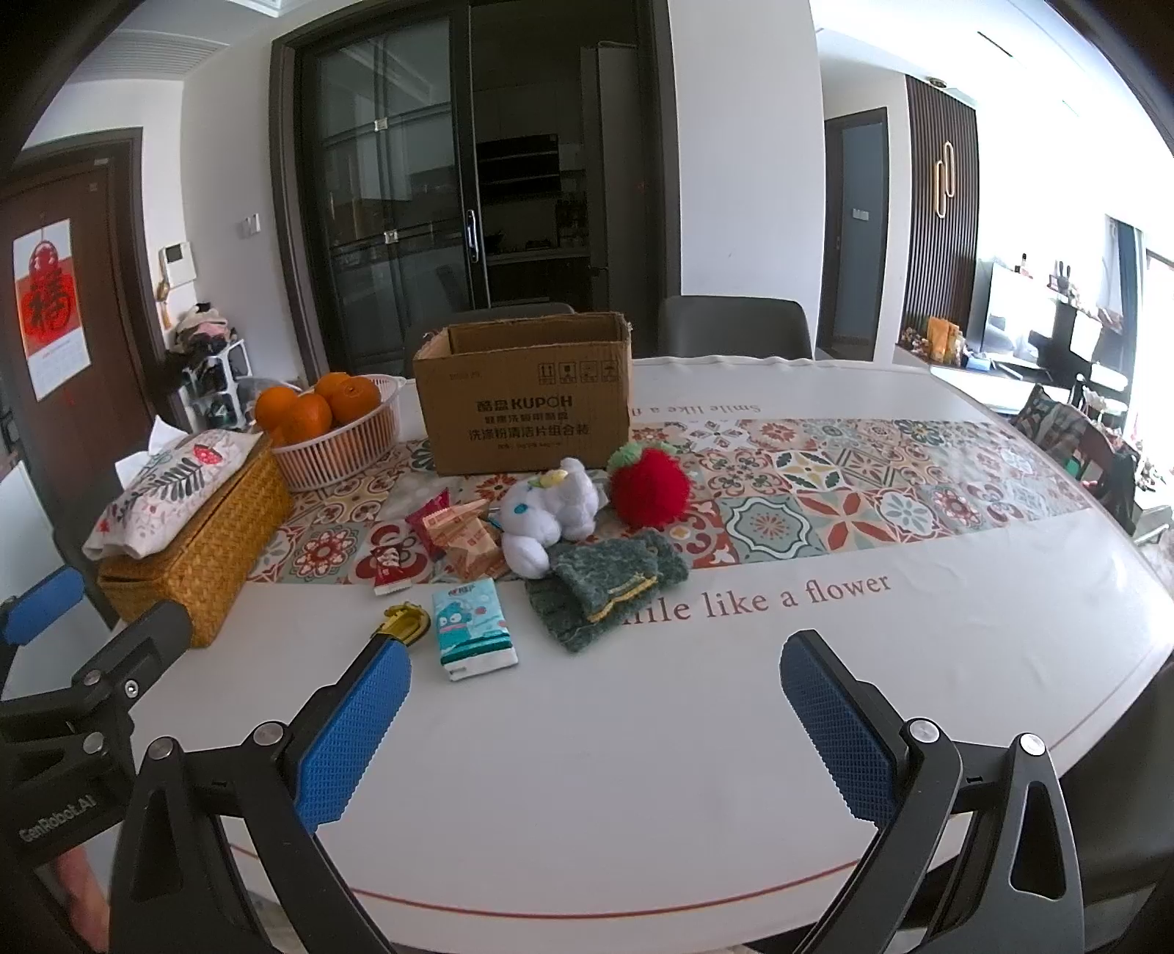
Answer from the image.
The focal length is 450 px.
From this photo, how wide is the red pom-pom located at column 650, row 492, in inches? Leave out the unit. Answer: 2.9
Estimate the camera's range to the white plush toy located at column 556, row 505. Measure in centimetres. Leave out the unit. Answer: 38.5
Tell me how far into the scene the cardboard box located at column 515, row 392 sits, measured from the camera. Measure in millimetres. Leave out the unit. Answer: 459
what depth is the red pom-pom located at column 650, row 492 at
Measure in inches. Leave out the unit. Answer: 16.0
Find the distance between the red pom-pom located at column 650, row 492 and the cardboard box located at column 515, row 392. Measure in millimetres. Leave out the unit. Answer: 178
